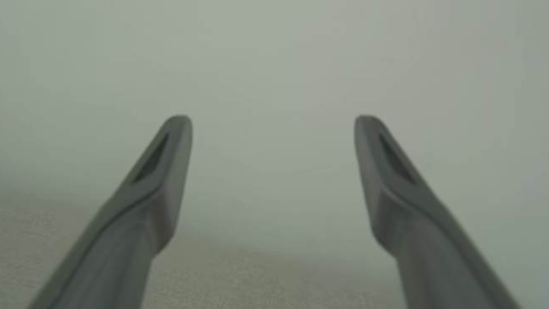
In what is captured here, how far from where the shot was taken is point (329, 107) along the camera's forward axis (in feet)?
1.918

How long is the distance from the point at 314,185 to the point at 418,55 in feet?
0.791

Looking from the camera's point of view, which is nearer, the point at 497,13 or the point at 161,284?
the point at 161,284

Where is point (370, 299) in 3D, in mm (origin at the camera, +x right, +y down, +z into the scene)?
(94, 142, 427)

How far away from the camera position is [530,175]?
22.36 inches

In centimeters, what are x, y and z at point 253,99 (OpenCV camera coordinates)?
(-3.3, -8.2, 60.2)

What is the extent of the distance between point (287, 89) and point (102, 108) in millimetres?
305

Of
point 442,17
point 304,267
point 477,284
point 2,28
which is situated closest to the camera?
point 477,284

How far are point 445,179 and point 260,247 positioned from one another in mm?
305

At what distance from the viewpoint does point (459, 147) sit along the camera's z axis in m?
0.572

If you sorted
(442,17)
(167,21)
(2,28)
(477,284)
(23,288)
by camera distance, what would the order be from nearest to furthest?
(477,284) < (23,288) < (442,17) < (167,21) < (2,28)

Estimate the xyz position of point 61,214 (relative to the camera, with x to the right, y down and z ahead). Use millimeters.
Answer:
(-252, 70, 490)

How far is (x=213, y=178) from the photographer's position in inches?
26.01

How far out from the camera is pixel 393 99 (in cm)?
56.5

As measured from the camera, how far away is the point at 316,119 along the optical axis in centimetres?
59.5

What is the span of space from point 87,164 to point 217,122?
0.251 metres

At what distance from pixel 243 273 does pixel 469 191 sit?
0.351 m

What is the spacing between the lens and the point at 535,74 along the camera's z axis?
1.706ft

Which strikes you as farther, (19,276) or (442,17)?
(442,17)

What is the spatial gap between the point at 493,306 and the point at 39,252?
445mm

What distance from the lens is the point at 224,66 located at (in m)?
0.591

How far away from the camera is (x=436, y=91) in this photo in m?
0.550

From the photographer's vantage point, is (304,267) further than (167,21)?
No
